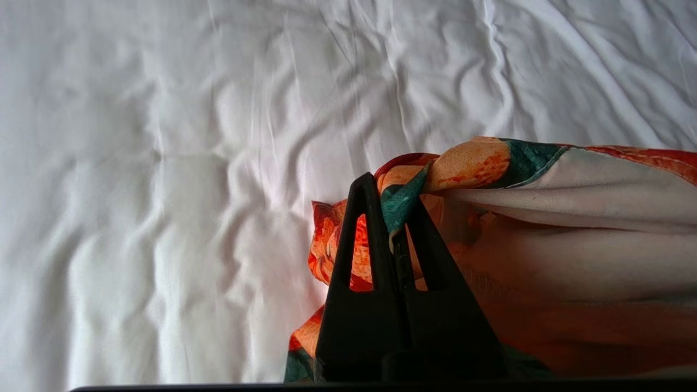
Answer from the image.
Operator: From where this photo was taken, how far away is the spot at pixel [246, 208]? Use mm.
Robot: 315 millimeters
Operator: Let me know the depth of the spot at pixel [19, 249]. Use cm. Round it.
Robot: 28 centimeters
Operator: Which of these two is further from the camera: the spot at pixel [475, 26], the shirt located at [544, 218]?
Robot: The spot at pixel [475, 26]
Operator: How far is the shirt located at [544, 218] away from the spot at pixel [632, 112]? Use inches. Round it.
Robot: 14 inches
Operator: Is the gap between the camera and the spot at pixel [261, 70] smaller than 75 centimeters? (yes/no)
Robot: Yes
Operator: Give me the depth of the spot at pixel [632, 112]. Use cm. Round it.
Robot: 40 centimeters
